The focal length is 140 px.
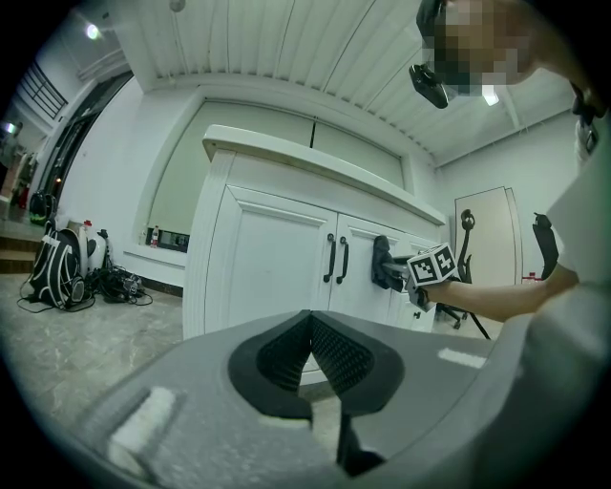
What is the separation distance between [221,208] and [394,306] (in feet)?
1.896

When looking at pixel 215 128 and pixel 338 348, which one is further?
pixel 215 128

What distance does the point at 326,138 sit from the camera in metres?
1.754

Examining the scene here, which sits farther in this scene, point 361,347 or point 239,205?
point 239,205

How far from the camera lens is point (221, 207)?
0.273 metres

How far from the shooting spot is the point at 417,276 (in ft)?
0.868

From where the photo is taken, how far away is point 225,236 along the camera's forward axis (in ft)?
0.894

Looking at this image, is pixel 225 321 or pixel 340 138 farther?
pixel 340 138

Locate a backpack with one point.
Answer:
(57,271)

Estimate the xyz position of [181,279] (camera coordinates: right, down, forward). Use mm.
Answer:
(-1077, 337, 989)

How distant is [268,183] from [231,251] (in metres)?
0.172

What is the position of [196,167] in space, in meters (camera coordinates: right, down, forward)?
(-1.204, -0.791, 1.241)

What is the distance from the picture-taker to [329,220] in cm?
36.3

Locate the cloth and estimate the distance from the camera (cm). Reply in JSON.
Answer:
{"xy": [383, 263], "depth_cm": 38.5}

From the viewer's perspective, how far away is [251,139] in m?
0.275

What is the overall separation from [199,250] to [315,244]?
0.839 feet

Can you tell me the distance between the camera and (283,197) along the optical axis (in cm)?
32.4

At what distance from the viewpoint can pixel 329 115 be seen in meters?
1.685

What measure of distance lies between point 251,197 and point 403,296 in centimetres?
57.0
